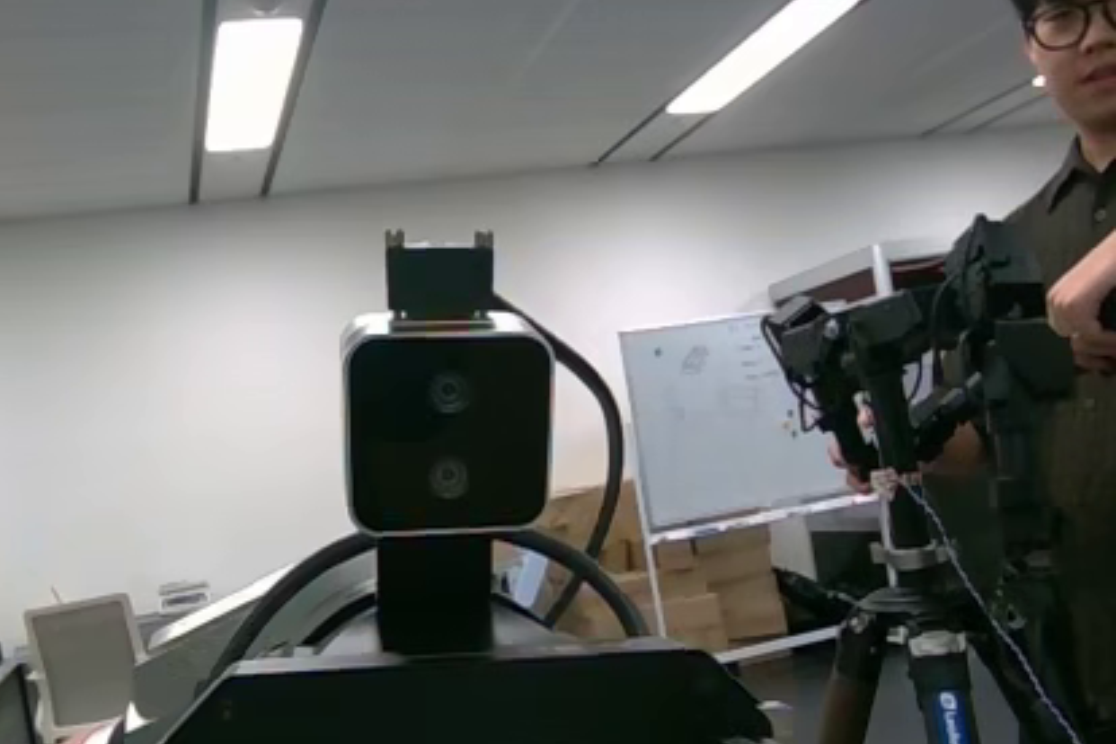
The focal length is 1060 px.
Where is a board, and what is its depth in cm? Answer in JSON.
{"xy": [710, 419], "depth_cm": 481.6}
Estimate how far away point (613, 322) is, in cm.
548.0
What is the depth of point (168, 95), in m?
3.98
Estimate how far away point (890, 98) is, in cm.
534.1
